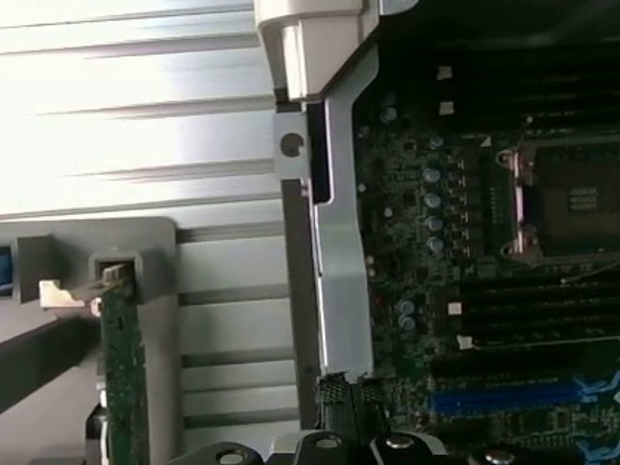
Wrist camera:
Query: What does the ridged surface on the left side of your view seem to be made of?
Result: Silvery metal, probably aluminium
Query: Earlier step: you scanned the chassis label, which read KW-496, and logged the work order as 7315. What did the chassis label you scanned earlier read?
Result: KW-496
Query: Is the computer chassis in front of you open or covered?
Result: Open, with the board exposed
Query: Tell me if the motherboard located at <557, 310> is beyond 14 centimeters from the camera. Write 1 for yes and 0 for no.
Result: 1
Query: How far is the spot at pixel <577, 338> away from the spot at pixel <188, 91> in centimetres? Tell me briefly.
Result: Approximately 27.9 centimeters.
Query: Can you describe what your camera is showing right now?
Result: My gripper is reaching over the edge of an open computer chassis with a motherboard inside, beside a ridged metallic surface and a grey holder with a green circuit board standing in it.
